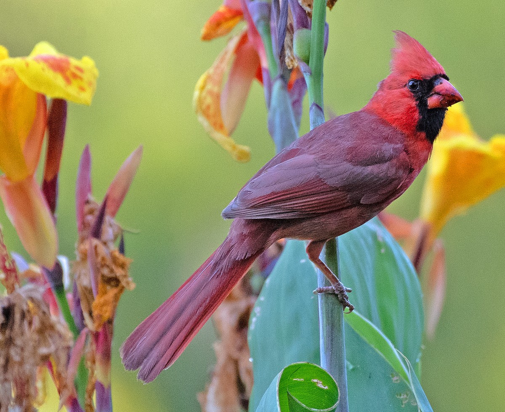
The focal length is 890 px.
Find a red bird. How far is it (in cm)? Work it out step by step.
Pixel: (310, 195)
Endpoints: (126, 365), (444, 74)
Size in pixels = √((444 − 126)² + (365 − 74)²) = 431 px
Real size ≈ 19.7 cm
Distance = focal length × real size / size in pixels = 890 × 19.7 / 431 = 40.7 cm
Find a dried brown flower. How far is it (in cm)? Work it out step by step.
Pixel: (102, 268)
Endpoints: (94, 200), (99, 329)
Size in pixels = √((99 − 94)² + (329 − 200)²) = 129 px
Real size ≈ 6.6 cm
Distance = focal length × real size / size in pixels = 890 × 6.6 / 129 = 45.5 cm
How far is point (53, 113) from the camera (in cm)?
47.2
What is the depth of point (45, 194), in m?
0.469
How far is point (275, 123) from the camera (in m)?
0.452
